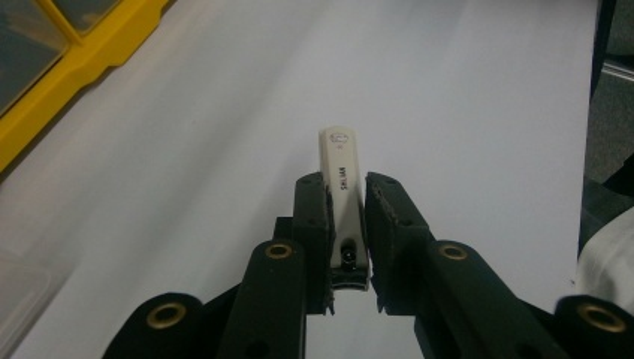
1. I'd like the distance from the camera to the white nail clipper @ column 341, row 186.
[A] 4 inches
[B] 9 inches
[A]
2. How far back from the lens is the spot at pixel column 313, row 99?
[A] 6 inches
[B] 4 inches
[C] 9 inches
[C]
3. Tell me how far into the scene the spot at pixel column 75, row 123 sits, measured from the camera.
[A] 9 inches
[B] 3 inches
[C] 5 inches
[A]
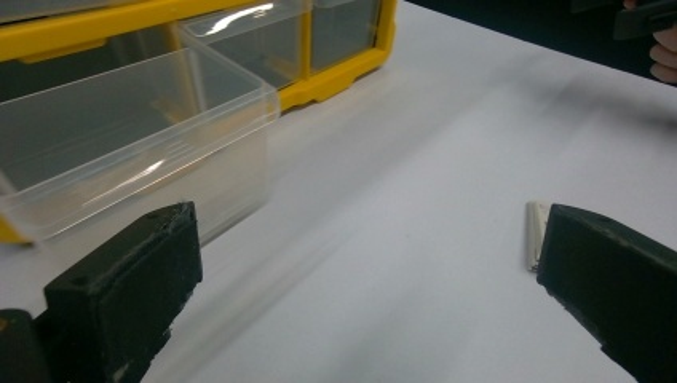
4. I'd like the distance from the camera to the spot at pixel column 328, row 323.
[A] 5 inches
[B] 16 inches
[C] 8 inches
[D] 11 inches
[C]
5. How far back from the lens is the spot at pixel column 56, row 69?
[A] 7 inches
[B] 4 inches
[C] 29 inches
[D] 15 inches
[A]
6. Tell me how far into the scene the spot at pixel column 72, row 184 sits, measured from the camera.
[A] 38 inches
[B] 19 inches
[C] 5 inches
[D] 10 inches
[C]
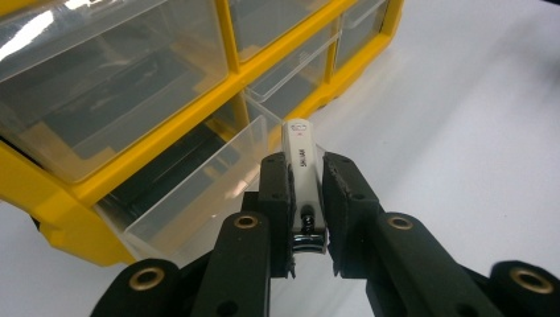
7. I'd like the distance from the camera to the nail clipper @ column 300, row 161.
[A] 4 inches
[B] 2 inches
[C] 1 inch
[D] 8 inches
[A]
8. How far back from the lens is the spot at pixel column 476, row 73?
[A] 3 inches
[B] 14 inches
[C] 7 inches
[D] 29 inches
[B]
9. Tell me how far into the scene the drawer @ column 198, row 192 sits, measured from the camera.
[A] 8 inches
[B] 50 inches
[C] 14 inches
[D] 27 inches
[A]
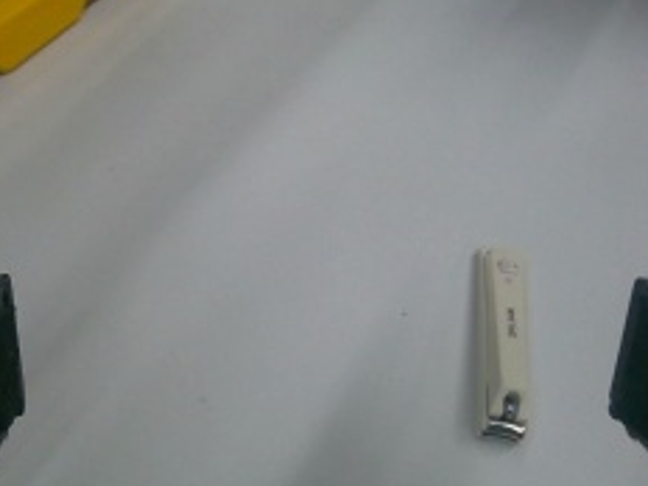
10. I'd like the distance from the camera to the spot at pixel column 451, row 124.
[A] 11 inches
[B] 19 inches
[A]
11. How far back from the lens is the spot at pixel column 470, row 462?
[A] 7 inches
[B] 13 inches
[A]
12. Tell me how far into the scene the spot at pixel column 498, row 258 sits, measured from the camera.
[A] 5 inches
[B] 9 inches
[B]
